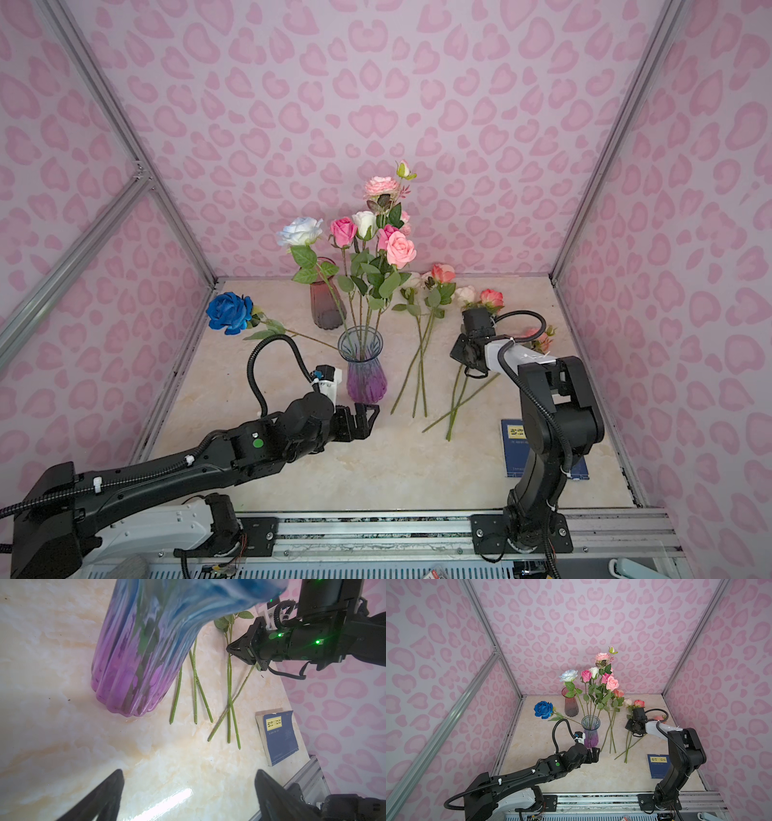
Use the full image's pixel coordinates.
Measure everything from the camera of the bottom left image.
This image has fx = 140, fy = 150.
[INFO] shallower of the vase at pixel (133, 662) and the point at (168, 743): The vase at pixel (133, 662).
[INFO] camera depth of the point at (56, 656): 19.2 cm.
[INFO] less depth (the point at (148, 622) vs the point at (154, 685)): The point at (148, 622).
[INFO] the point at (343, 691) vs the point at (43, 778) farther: The point at (343, 691).
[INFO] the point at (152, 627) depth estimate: 9.2 cm.
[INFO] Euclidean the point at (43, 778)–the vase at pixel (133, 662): 16.7 cm.
